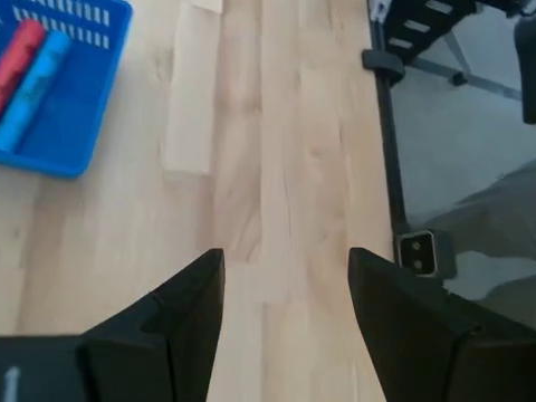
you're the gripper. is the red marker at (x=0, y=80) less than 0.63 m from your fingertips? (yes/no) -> Yes.
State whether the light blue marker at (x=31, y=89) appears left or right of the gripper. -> Left.
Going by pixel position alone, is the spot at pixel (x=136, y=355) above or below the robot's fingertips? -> Below.
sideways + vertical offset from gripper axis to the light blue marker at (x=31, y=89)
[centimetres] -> 18.9 cm left, then 4.4 cm up.
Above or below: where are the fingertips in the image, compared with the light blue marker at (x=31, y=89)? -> Below.
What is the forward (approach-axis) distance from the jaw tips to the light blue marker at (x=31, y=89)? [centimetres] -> Approximately 20.0 cm.
